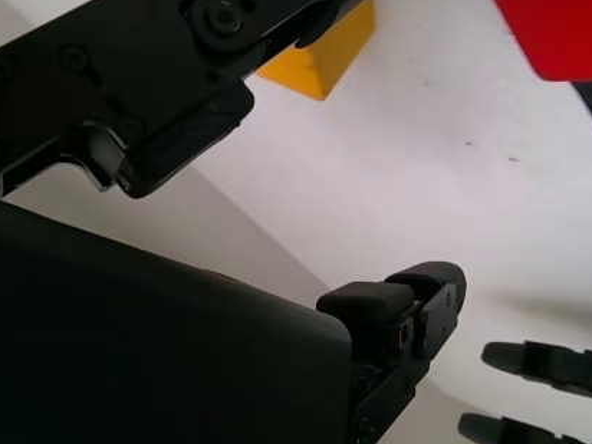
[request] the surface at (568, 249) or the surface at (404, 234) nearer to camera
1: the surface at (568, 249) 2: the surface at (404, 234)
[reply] 1
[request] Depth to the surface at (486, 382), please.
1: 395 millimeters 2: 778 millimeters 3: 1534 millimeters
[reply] 2
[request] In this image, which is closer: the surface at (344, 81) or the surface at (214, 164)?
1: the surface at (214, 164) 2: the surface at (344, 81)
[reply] 2
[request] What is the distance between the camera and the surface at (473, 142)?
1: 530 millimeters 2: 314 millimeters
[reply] 2
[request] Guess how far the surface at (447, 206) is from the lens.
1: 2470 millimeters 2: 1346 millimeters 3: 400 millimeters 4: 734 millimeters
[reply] 3
